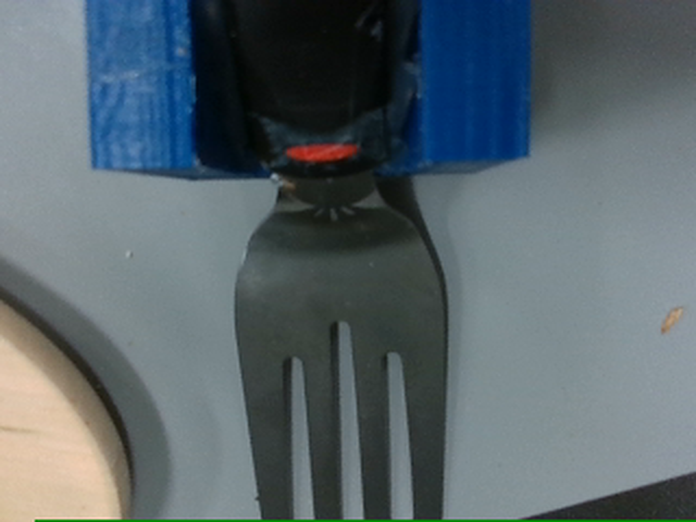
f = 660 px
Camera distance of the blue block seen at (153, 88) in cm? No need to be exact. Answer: about 7 centimetres
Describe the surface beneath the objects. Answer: A plain grey surface
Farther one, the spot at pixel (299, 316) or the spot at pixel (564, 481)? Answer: the spot at pixel (564, 481)
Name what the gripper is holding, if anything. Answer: A fork with a black handle
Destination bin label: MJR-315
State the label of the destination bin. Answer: The destination bin is labelled MJR-315.
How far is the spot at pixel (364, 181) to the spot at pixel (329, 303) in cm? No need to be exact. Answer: about 4 centimetres
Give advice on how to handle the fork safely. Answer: Hold it firmly by the handle and keep the tines pointed away from people.
